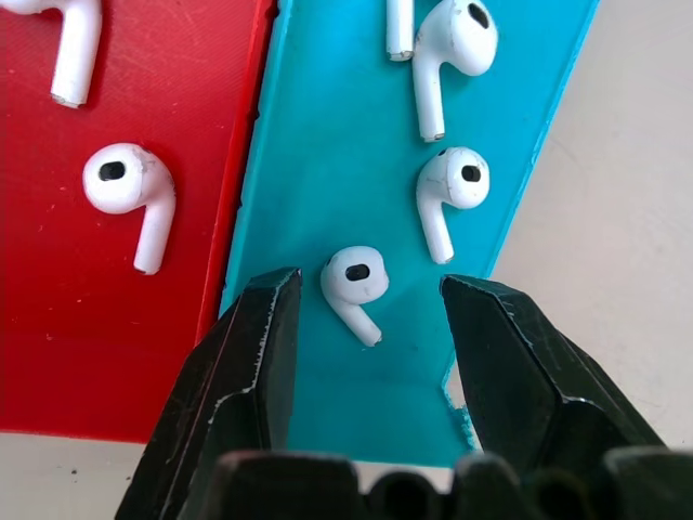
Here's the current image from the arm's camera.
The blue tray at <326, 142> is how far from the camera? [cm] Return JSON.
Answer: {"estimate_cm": 11}
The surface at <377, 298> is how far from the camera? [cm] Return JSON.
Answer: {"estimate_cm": 12}
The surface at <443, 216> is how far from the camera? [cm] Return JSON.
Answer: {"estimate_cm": 11}
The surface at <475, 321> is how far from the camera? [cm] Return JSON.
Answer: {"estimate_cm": 9}
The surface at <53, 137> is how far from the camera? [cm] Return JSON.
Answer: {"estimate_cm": 10}
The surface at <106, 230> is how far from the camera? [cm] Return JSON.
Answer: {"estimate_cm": 10}
